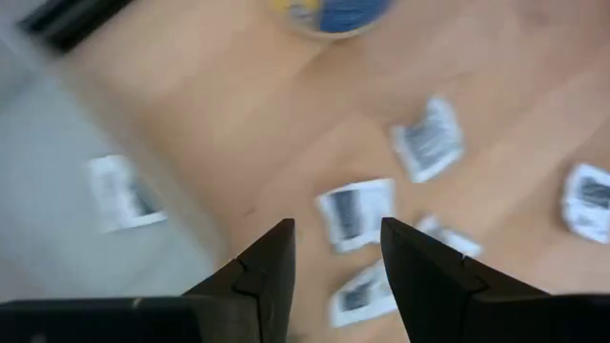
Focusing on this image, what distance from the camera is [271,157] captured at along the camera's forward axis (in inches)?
8.89

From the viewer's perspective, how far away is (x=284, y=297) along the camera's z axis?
82mm

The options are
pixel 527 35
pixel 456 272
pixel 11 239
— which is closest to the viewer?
pixel 456 272

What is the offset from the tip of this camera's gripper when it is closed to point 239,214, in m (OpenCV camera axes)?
(-0.060, 0.010, 0.115)

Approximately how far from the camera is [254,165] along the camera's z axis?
0.738 feet

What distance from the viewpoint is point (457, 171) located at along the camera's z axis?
236mm

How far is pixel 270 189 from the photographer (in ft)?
0.741

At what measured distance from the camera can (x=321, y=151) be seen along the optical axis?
22.9cm

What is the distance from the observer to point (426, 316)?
2.91 inches

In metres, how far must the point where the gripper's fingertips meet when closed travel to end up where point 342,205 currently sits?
0.117

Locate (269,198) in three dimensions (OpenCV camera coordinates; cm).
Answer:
(-2.8, 1.7, 22.6)

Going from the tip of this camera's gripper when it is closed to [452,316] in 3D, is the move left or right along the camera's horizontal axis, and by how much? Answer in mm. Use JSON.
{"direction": "right", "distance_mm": 19}

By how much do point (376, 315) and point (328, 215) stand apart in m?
0.085

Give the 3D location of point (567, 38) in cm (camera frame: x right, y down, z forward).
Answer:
(20.6, -10.8, 24.2)

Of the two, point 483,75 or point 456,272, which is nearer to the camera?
point 456,272

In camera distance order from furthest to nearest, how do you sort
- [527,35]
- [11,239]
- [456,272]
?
[527,35] → [11,239] → [456,272]

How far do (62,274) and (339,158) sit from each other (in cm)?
21.3

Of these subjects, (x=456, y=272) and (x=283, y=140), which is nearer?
(x=456, y=272)

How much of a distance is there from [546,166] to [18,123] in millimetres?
390

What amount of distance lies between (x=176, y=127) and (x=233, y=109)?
0.042 metres

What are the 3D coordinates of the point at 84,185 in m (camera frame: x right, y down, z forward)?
(-0.155, 0.007, 0.211)

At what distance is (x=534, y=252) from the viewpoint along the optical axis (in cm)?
24.1

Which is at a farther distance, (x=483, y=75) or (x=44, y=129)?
(x=483, y=75)

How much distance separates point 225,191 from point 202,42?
0.359 ft

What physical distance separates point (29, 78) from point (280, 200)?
183 mm

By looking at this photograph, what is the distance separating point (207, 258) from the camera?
0.222 metres

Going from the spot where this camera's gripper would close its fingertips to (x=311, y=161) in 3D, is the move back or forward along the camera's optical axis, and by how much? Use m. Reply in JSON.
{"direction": "forward", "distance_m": 0.118}
